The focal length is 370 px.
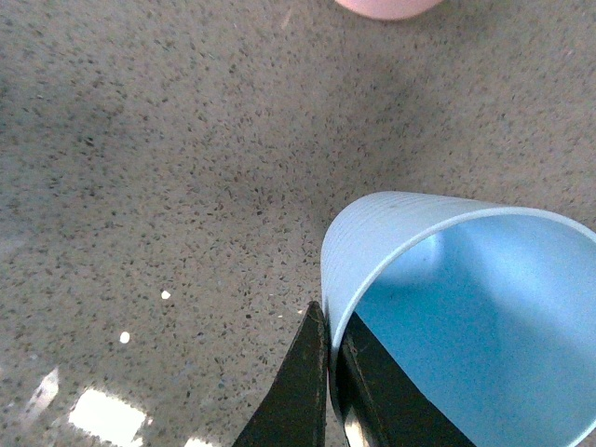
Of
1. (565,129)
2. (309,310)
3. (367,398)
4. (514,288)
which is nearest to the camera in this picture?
(367,398)

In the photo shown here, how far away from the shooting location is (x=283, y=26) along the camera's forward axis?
203 millimetres

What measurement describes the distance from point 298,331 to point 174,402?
131 millimetres

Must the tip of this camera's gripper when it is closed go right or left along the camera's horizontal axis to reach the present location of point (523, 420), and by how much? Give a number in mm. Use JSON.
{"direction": "right", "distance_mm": 56}

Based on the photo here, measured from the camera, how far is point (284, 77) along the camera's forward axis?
0.201 metres

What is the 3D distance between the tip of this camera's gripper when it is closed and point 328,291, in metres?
0.006

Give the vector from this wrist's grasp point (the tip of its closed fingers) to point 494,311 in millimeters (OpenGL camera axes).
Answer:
(63, -8, -33)

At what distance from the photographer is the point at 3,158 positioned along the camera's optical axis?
0.574ft

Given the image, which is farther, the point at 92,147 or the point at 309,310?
the point at 92,147

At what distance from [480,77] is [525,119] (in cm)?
3.9

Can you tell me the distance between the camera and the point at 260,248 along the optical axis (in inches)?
7.63

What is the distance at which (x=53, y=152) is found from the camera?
179 millimetres

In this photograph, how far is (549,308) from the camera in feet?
0.367

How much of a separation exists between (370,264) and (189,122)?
0.145m

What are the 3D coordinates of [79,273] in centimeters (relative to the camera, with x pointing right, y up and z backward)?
(-10.6, -2.2, -17.8)

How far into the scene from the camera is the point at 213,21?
19.6 centimetres

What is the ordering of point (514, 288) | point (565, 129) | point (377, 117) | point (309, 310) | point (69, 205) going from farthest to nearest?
1. point (565, 129)
2. point (377, 117)
3. point (69, 205)
4. point (514, 288)
5. point (309, 310)

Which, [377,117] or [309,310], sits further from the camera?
[377,117]

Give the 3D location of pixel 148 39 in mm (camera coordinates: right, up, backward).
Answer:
(-77, 97, -190)

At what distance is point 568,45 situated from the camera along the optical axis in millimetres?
236

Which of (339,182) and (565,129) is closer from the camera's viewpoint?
(339,182)

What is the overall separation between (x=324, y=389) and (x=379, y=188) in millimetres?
154

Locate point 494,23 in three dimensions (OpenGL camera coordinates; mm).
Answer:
(121, 126, -227)

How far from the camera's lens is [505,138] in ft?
0.734

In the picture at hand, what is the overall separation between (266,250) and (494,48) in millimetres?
186

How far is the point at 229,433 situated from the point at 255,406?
1.8cm

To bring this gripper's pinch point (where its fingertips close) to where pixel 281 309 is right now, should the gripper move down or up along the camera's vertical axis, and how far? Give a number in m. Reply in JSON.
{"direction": "down", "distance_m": 0.020}
